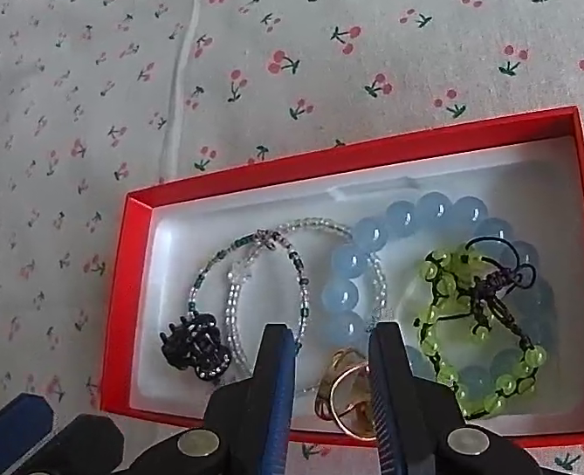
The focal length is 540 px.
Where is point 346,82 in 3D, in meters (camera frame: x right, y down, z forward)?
(0.024, -0.069, 0.232)

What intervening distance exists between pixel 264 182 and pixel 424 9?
0.109m

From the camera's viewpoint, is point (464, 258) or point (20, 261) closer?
point (464, 258)

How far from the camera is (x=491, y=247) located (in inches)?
5.81

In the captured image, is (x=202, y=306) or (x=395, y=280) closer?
(x=395, y=280)

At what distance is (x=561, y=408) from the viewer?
12.4 centimetres

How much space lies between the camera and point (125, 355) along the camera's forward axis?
20.7 centimetres

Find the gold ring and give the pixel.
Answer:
(348, 397)

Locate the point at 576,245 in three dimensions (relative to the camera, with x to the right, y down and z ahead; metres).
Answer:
(0.079, 0.003, 0.135)

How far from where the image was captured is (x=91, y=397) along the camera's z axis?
10.41 inches

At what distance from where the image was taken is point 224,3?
299 millimetres

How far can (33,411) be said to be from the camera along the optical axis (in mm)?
184

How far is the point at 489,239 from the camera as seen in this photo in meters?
0.148

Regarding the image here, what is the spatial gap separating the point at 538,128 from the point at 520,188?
0.061 ft

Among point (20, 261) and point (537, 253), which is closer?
point (537, 253)

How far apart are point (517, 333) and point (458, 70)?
4.64 inches

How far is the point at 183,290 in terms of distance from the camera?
0.706 ft

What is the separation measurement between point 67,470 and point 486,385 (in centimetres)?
11.7
